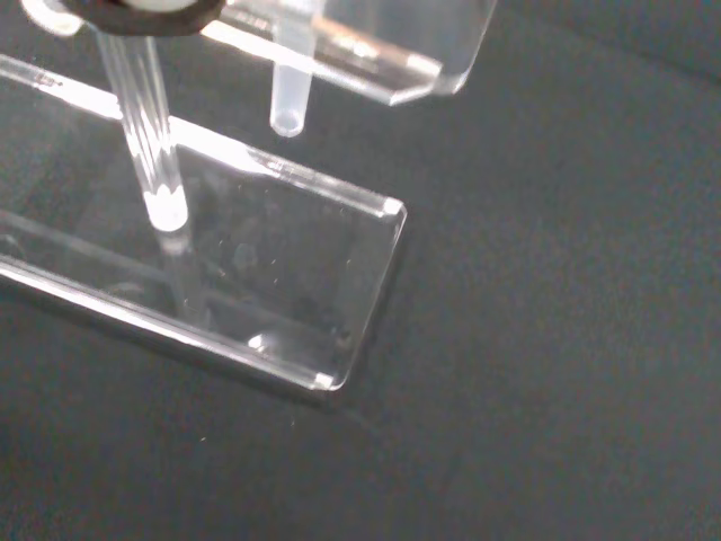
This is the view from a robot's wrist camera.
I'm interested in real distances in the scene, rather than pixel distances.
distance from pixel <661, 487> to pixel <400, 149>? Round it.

approximately 20 cm

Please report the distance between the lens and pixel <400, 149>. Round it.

approximately 35 cm

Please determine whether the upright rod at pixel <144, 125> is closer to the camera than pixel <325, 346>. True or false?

true

